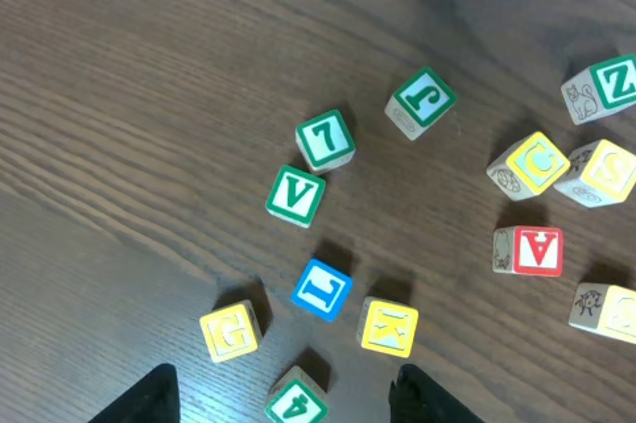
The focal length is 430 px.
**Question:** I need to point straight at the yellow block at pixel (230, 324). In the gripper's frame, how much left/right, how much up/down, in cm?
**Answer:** left by 3.1 cm and down by 9.4 cm

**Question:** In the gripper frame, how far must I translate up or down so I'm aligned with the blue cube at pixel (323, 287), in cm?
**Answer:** down by 7.2 cm

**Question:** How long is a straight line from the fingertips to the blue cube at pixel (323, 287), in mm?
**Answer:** 171 mm

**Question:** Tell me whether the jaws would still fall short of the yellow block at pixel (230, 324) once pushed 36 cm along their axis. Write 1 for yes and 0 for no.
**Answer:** 0

